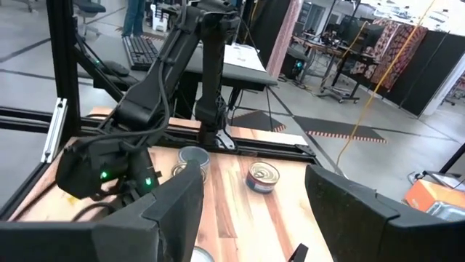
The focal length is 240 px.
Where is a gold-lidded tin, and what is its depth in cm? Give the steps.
Pixel: (262, 178)
Endpoints: (247, 172), (276, 182)
Apparent size = sqrt((276 - 247)^2 + (182 - 172)^2) = 31 px
Actual size ≈ 7.8 cm
Depth = focal length * actual size / apparent size = 240 * 7.8 / 31 = 60.4 cm
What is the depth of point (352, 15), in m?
4.703
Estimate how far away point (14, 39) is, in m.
3.204
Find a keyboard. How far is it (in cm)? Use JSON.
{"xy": [141, 50], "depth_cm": 107.8}
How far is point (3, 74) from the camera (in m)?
2.396
